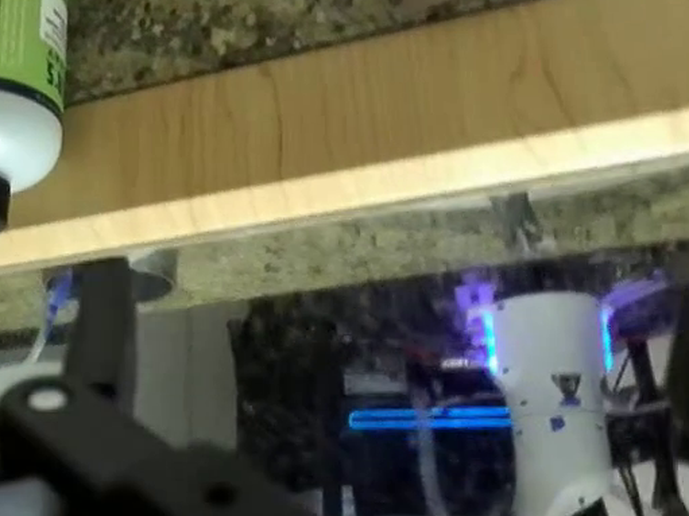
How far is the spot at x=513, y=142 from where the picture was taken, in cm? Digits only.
37.2
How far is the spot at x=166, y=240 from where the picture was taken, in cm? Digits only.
40.9
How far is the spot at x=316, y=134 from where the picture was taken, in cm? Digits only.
39.3
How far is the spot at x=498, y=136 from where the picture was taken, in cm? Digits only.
37.4
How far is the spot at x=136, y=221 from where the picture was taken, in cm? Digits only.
40.4
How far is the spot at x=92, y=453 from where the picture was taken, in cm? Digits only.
10.3
